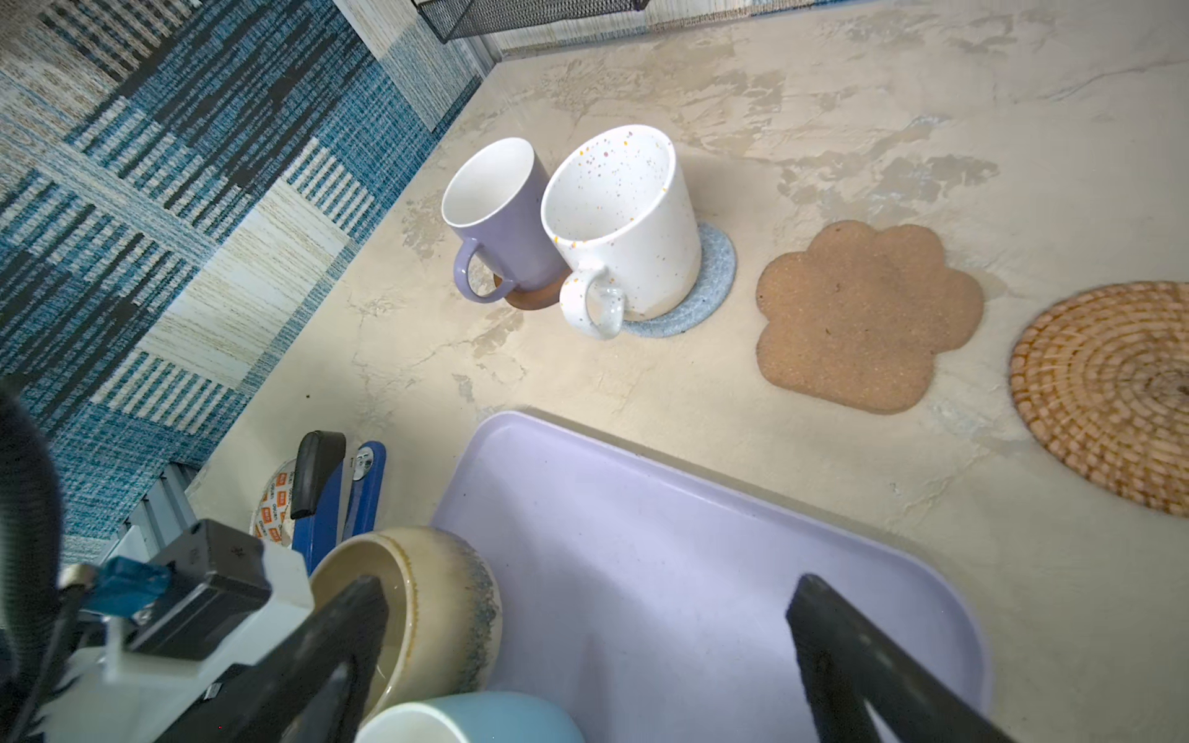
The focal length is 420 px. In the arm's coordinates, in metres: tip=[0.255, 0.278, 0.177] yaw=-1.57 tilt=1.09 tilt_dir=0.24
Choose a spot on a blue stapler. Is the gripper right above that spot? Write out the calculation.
Blue stapler: pixel (360, 490)
Going straight down, the gripper lands at: (711, 629)
Offset right in the image: about -0.283 m
Offset up in the image: about 0.104 m
Image right, in the arm's axes = (cos(yaw), sin(yaw)) = (cos(-1.57), sin(-1.57)) = (0.001, -1.000)
Image up, in the arm's axes = (-sin(yaw), cos(yaw)) = (1.000, 0.001)
Move = offset right * image right + offset up * image up = -0.283 * (0.001, -1.000) + 0.104 * (1.000, 0.001) = (0.104, 0.283) m
Target = tip + move = (0.255, 0.278) + (0.104, 0.283) = (0.359, 0.561) m
Distance to move = sqrt(0.104^2 + 0.283^2) = 0.302 m
Lined up (within 0.02 m)? 0.302 >= 0.02, so no
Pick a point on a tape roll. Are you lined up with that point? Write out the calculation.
Tape roll: pixel (276, 508)
Going straight down, the gripper lands at: (711, 629)
Offset right in the image: about -0.372 m
Offset up in the image: about 0.097 m
Image right, in the arm's axes = (cos(yaw), sin(yaw)) = (cos(-1.57), sin(-1.57)) = (0.001, -1.000)
Image up, in the arm's axes = (-sin(yaw), cos(yaw)) = (1.000, 0.001)
Move = offset right * image right + offset up * image up = -0.372 * (0.001, -1.000) + 0.097 * (1.000, 0.001) = (0.097, 0.372) m
Target = tip + move = (0.255, 0.278) + (0.097, 0.372) = (0.352, 0.650) m
Distance to move = sqrt(0.097^2 + 0.372^2) = 0.384 m
Lined up (within 0.02 m)? 0.384 >= 0.02, so no
